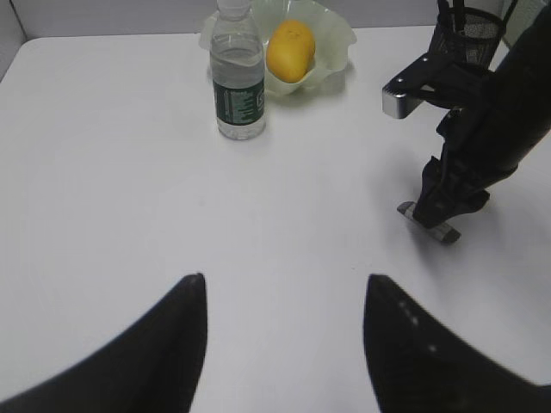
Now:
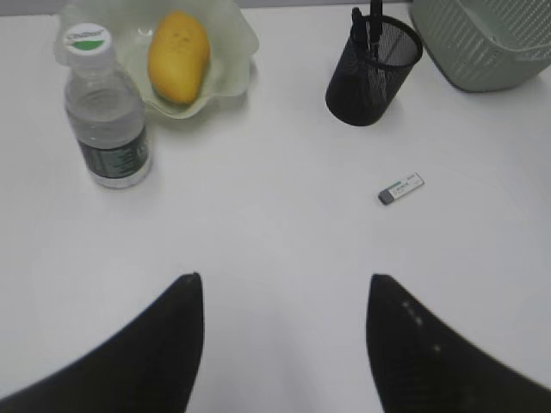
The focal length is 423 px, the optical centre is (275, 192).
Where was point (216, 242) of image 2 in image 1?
[315, 180]
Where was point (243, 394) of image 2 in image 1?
[335, 290]
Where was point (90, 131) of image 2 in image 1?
[227, 71]
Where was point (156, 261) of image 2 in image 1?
[264, 189]
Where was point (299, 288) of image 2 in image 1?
[389, 220]
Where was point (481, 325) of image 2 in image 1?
out of view
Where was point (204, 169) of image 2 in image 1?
[307, 131]
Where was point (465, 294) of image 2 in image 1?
out of view
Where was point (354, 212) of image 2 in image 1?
hidden
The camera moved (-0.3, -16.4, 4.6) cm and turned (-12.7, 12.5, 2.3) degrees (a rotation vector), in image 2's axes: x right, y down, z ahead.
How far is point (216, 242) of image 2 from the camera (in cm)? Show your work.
In image 1: (315, 180)
Lens distortion: small
Corrected for the turn = (315, 180) rotated by (12.7, -12.5, -2.3) degrees = (219, 84)
Disparity in y = 84 − 242 = -158 px
Pixels from centre = 84 − 192 = -108 px
Depth = (focal length × move down − pixels from centre × move ahead) / disparity = (423 × (-16.4) − (-108) × 4.6) / (-158) = (-6937.2 − (-496.8)) / (-158) = -6440.4 / (-158) = 40.8 cm
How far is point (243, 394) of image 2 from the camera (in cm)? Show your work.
In image 1: (335, 290)
Lens distortion: small
Corrected for the turn = (335, 290) rotated by (12.7, -12.5, -2.3) degrees = (243, 193)
Disparity in y = 193 − 394 = -201 px
Pixels from centre = 193 − 192 = 1 px
Depth = (focal length × move down − pixels from centre × move ahead) / disparity = (423 × (-16.4) − 1 × 4.6) / (-201) = (-6937.2 − 4.6) / (-201) = -6941.8 / (-201) = 34.5 cm
